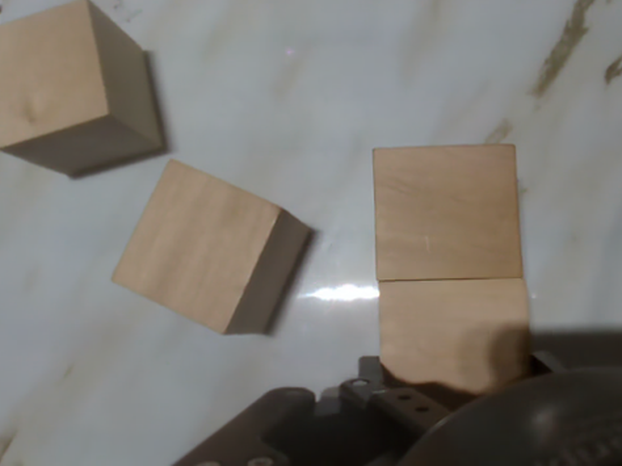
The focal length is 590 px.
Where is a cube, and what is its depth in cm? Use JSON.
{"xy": [445, 185], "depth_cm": 20.7}
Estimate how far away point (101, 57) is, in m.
0.233
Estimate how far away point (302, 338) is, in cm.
25.5
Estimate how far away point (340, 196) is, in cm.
26.2
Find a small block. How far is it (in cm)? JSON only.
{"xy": [454, 322], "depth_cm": 20.0}
